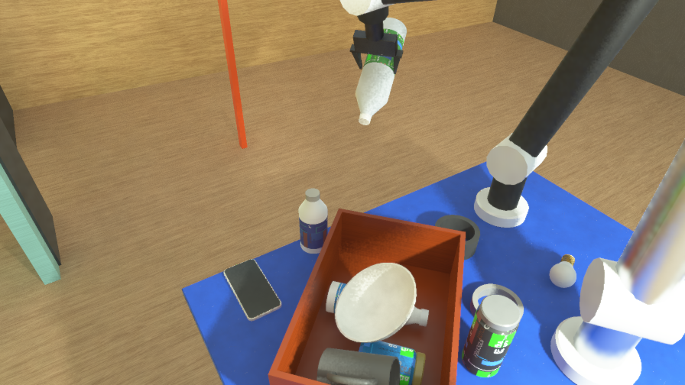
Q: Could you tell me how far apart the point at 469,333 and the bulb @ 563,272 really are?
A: I get 11.4 inches.
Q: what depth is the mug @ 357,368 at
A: Close to 25.1 inches.
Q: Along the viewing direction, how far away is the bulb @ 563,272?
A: About 34.5 inches.
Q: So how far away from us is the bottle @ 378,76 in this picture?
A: 43.9 inches or so.
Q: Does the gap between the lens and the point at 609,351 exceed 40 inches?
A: Nope
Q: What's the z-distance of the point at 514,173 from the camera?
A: Approximately 37.5 inches.
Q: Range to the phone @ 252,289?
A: Somewhere near 34.5 inches.
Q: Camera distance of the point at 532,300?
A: It's 34.5 inches away.
